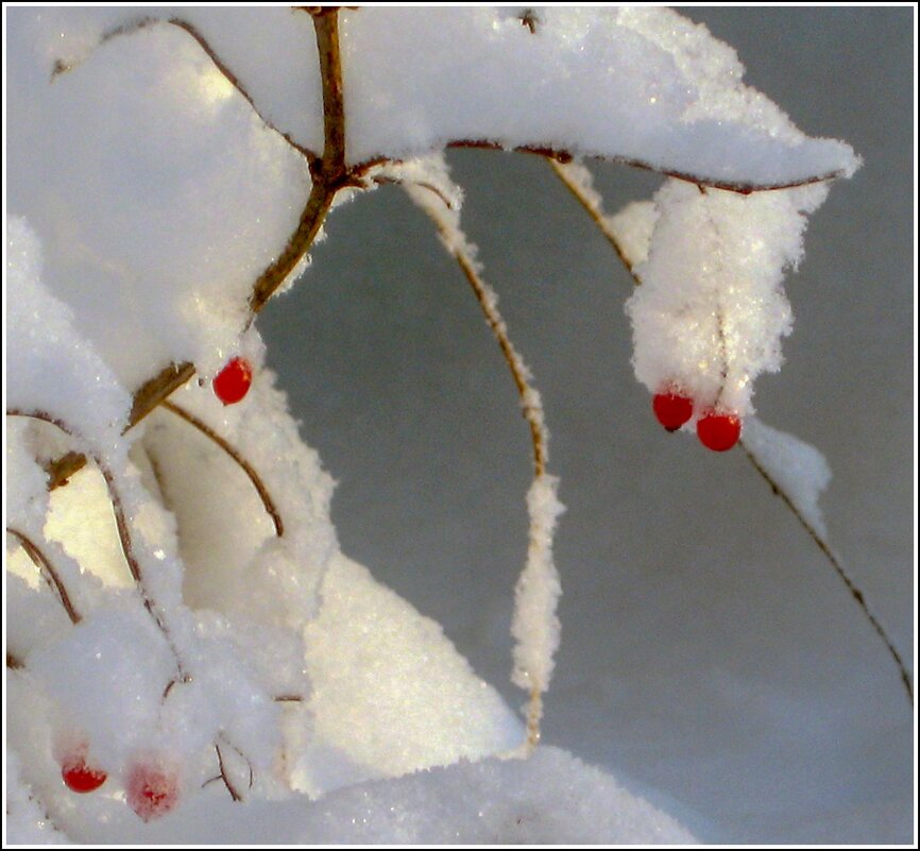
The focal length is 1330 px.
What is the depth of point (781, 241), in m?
0.250
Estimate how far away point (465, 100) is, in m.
0.227
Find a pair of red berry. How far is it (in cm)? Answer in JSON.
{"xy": [138, 784], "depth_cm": 23.7}
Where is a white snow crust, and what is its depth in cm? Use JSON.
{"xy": [716, 289], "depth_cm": 24.5}
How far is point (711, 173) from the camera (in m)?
0.217
